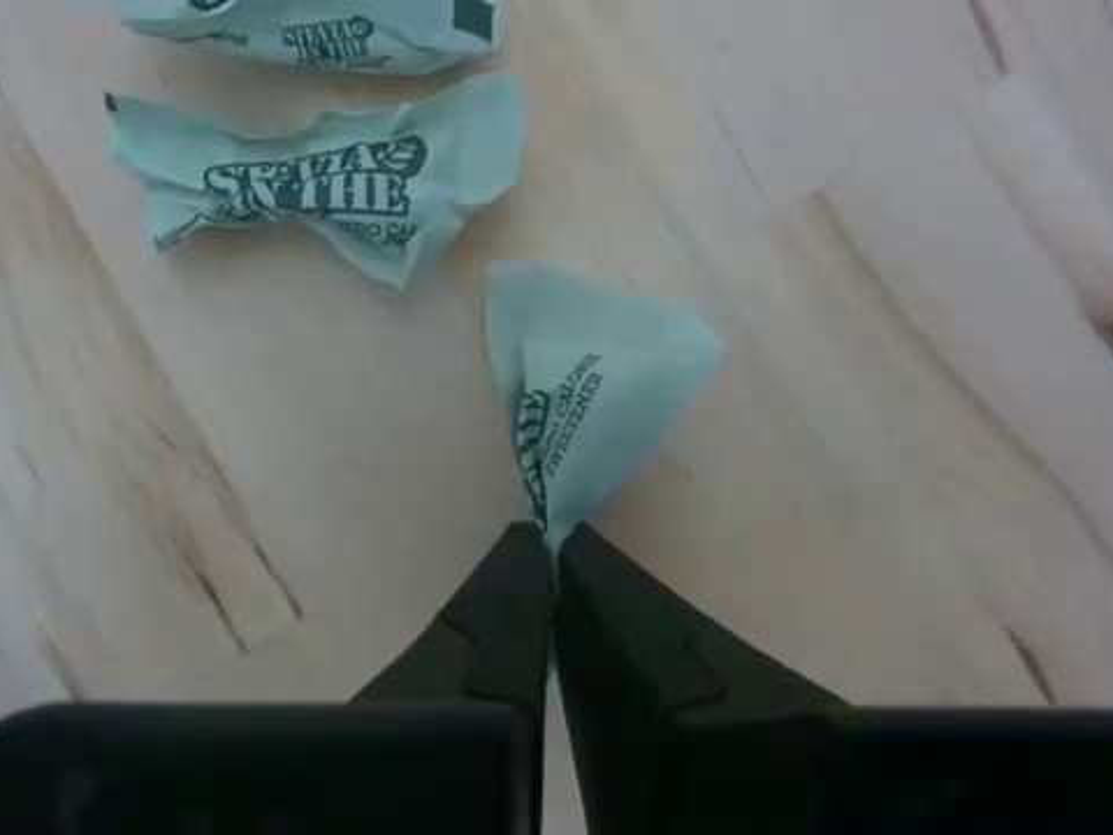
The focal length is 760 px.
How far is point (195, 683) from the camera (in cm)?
11.3
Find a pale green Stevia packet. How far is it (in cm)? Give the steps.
Position in the image: (358, 35)
Edge pixels: (163, 37), (499, 37)
Apparent size = 499 − 163 = 336 px
True size ≈ 4.6 cm
Depth = focal length × true size / apparent size = 760 × 4.6 / 336 = 10.4 cm
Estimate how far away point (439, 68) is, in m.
0.107
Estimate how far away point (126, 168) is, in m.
0.104
